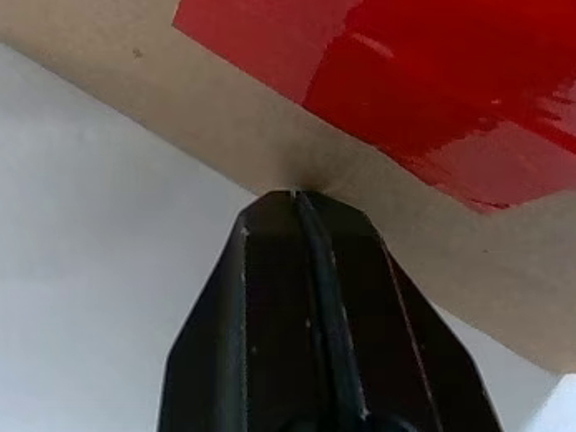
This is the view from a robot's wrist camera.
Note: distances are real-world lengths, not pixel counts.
Pixel [332, 117] from pixel [80, 127], distance? Roughly is fine.

53mm

How much distance separates the camera from pixel [332, 117]? Roughly is fine.

76mm

What's the z-distance of pixel [341, 7] from the camera? Roughly is fine.

59mm

